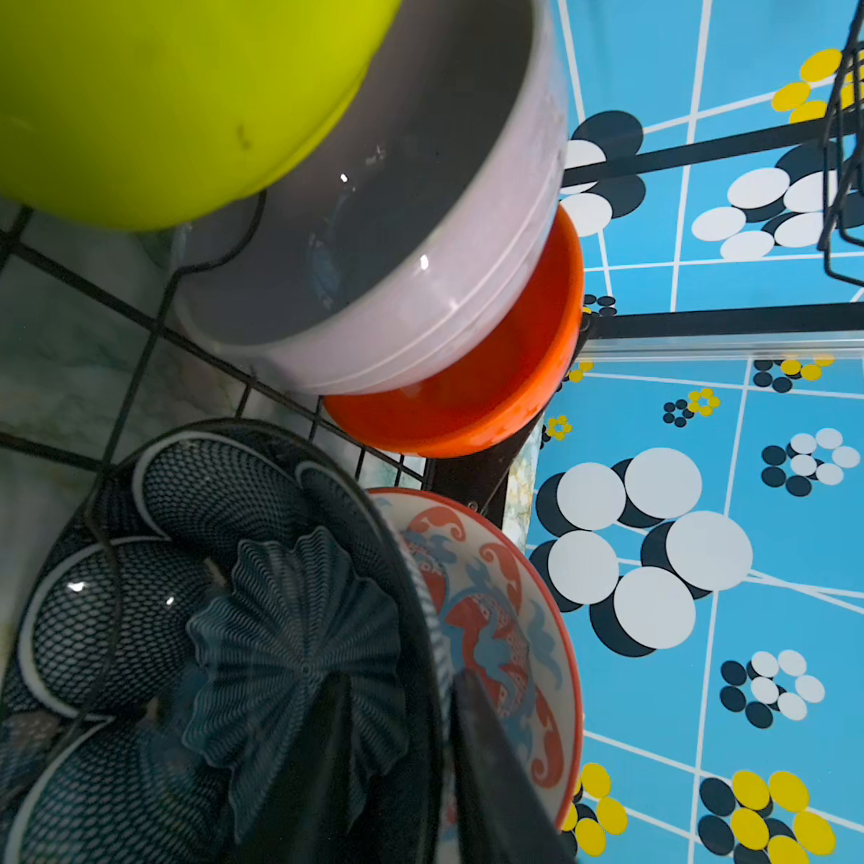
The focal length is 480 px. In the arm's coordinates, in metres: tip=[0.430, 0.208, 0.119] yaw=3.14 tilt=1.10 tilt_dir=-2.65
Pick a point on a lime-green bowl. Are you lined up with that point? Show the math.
Lime-green bowl: pixel (116, 98)
Going straight down, the gripper lands at: (142, 611)
Gap right in the image ≈ -0.043 m
Gap up in the image ≈ 0.091 m
Image right, in the arm's axes = (cos(yaw), sin(yaw)) = (cos(3.14), sin(3.14)) = (-1.000, 0.002)
Image up, in the arm's axes = (-sin(yaw), cos(yaw)) = (-0.002, -1.000)
Move = gap right · image right + gap up · image up = -0.043 · (-1.000, 0.002) + 0.091 · (-0.002, -1.000) = (0.043, -0.091) m
Goal = tip + move = (0.430, 0.208) + (0.043, -0.091) = (0.473, 0.117) m
Distance to move = √(0.043² + (-0.091)²) = 0.101 m
Lined up (within 0.02 m)? 0.101 ≥ 0.02, so no
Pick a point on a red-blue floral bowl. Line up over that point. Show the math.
Red-blue floral bowl: pixel (497, 621)
Going straight down, the gripper lands at: (142, 611)
Gap right in the image ≈ 0.089 m
Gap up in the image ≈ -0.018 m
Image right, in the arm's axes = (cos(yaw), sin(yaw)) = (cos(3.14), sin(3.14)) = (-1.000, 0.002)
Image up, in the arm's axes = (-sin(yaw), cos(yaw)) = (-0.002, -1.000)
Move = gap right · image right + gap up · image up = 0.089 · (-1.000, 0.002) + (-0.018) · (-0.002, -1.000) = (-0.089, 0.018) m
Goal = tip + move = (0.430, 0.208) + (-0.089, 0.018) = (0.341, 0.226) m
Distance to move = √((-0.089)² + 0.018²) = 0.091 m
Lined up to begin with (within 0.02 m)? 0.091 ≥ 0.02, so no
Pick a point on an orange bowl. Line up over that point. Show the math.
Orange bowl: pixel (489, 389)
Going straight down, the gripper lands at: (142, 611)
Gap right in the image ≈ 0.079 m
Gap up in the image ≈ 0.060 m
Image right, in the arm's axes = (cos(yaw), sin(yaw)) = (cos(3.14), sin(3.14)) = (-1.000, 0.002)
Image up, in the arm's axes = (-sin(yaw), cos(yaw)) = (-0.002, -1.000)
Move = gap right · image right + gap up · image up = 0.079 · (-1.000, 0.002) + 0.060 · (-0.002, -1.000) = (-0.079, -0.060) m
Goal = tip + move = (0.430, 0.208) + (-0.079, -0.060) = (0.351, 0.148) m
Distance to move = √((-0.079)² + (-0.060)²) = 0.099 m
Lined up to begin with (within 0.02 m)? 0.099 ≥ 0.02, so no
